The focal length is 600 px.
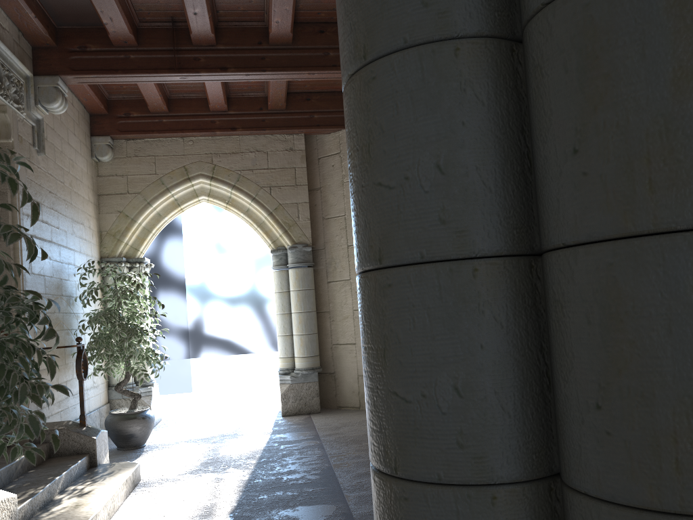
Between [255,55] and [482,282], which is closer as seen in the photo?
[482,282]

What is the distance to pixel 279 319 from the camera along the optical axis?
21.0 feet

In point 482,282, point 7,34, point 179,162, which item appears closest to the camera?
point 482,282

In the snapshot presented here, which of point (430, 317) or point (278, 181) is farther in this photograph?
point (278, 181)

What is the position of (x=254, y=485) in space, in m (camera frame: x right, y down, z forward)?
(-0.56, 1.21, 3.66)

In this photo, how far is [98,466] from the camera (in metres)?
3.97

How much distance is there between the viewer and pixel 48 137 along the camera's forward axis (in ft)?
15.4

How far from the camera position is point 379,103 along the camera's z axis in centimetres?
66

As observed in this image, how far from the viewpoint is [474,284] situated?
0.62m

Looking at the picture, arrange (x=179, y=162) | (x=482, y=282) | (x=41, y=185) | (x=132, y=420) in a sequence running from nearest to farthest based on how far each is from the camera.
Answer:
(x=482, y=282), (x=41, y=185), (x=132, y=420), (x=179, y=162)

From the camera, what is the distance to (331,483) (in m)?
3.60

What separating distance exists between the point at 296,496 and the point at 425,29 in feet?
10.2

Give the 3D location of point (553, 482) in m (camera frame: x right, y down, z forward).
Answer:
(0.22, 0.20, 0.62)

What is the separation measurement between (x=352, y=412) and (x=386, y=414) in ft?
18.1

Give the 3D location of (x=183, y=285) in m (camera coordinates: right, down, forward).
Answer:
(-2.15, -0.03, 7.93)

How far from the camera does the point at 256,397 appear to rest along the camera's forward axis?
7877 mm

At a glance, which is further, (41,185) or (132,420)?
(132,420)

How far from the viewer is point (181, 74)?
15.2 feet

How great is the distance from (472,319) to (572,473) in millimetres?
174

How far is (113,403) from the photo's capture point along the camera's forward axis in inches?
233

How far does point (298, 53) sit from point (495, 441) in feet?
15.2

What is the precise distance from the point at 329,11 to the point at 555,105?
451cm

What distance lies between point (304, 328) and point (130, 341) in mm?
1895
